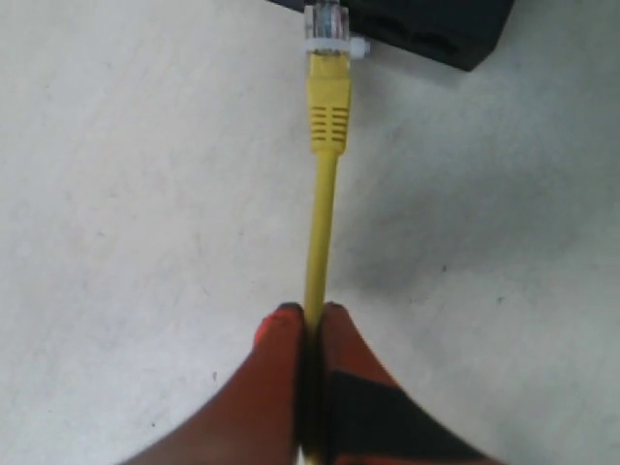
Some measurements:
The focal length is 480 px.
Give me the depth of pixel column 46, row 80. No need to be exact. 0.15 metres.
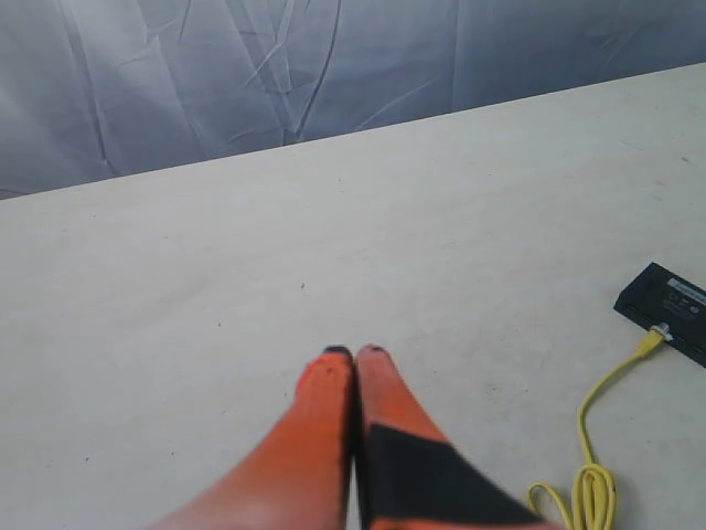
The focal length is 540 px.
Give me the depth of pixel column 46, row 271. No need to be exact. 0.56 metres.
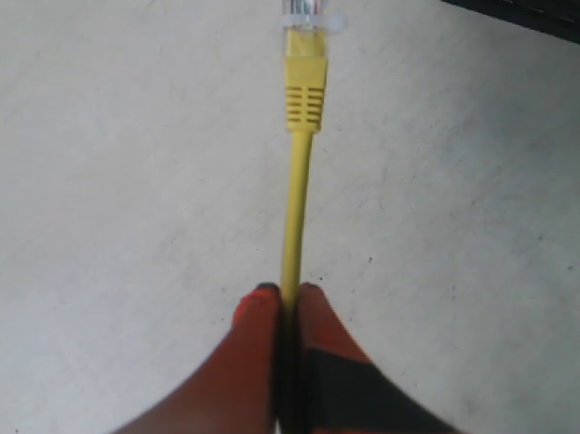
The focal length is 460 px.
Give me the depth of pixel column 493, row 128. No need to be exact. 0.22 metres.
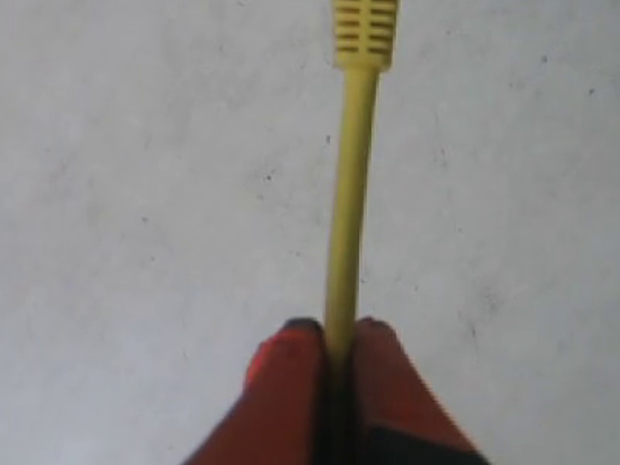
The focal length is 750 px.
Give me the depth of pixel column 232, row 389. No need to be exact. 0.27 metres.
